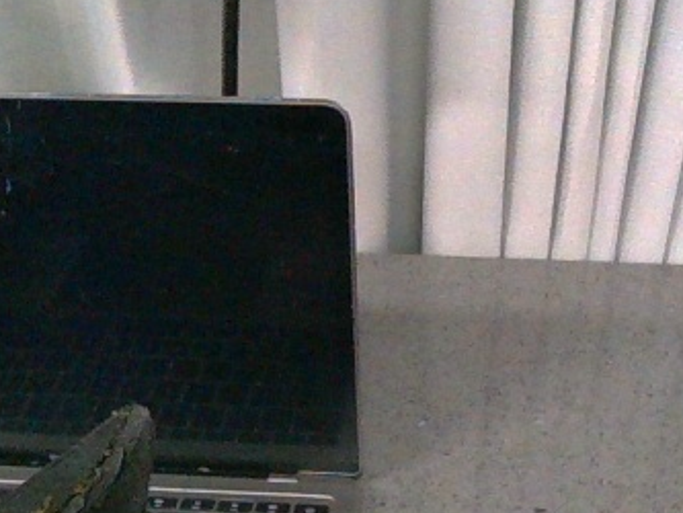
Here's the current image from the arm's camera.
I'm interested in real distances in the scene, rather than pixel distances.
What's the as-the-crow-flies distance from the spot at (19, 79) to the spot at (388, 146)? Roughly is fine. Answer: 28 cm
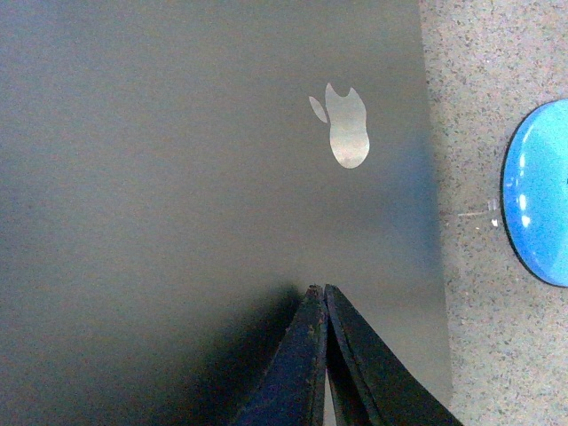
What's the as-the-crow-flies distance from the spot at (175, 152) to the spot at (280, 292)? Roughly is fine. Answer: 5 cm
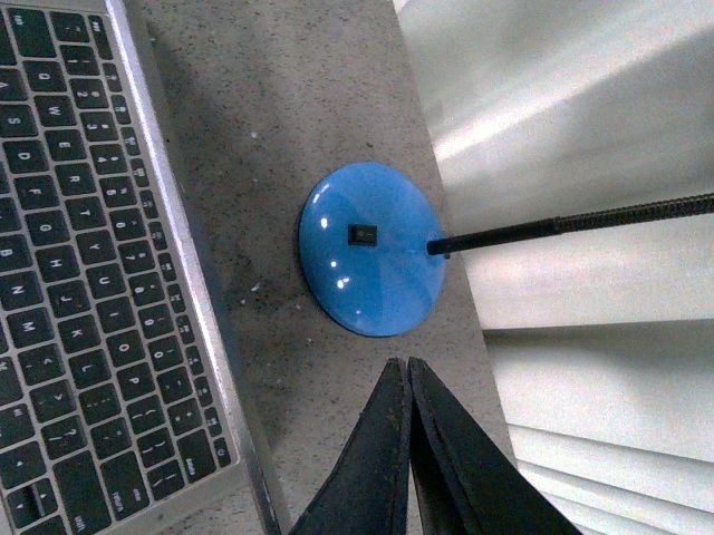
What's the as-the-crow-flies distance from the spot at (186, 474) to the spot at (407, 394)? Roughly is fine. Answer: 21 cm
